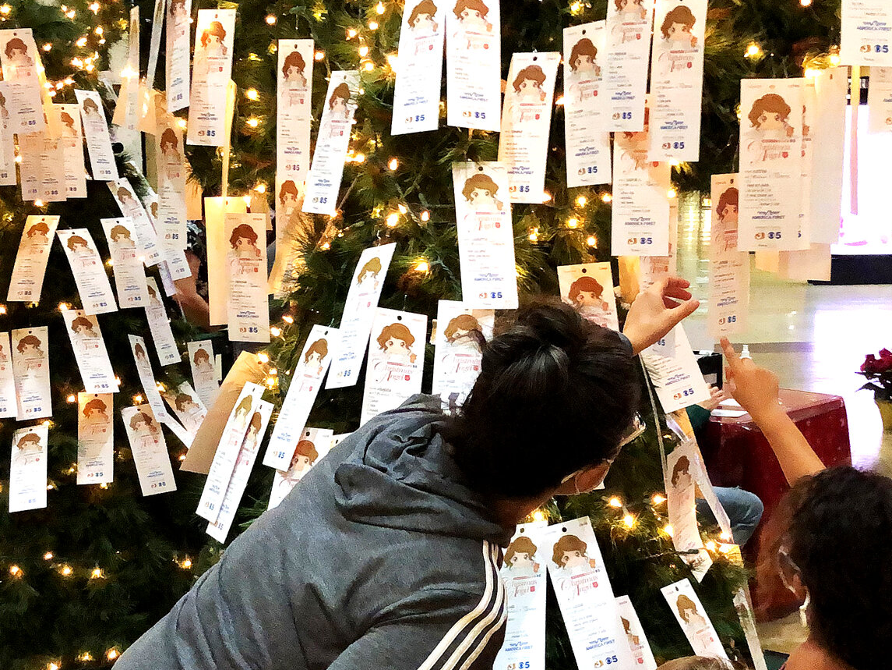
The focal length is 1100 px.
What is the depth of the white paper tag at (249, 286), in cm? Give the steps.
Edges: (244, 213), (249, 342)
Real size ≈ 31.0 cm
Apparent size = √((249 − 244)² + (342 − 213)²) = 129 px
Depth = focal length × real size / apparent size = 1100 × 31.0 / 129 = 264.3 cm
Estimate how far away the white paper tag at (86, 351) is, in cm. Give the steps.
Edges: (77, 310), (104, 392)
Real size ≈ 23.7 cm
Apparent size = √((104 − 77)² + (392 − 310)²) = 86 px
Depth = focal length × real size / apparent size = 1100 × 23.7 / 86 = 303.1 cm
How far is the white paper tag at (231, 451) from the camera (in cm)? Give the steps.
Edges: (253, 382), (203, 517)
Real size ≈ 32.5 cm
Apparent size = √((253 − 203)² + (517 − 382)²) = 144 px
Depth = focal length × real size / apparent size = 1100 × 32.5 / 144 = 248.3 cm
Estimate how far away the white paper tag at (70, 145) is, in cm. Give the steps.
Edges: (67, 103), (78, 197)
Real size ≈ 25.6 cm
Apparent size = √((78 − 67)² + (197 − 103)²) = 95 px
Depth = focal length × real size / apparent size = 1100 × 25.6 / 95 = 296.4 cm
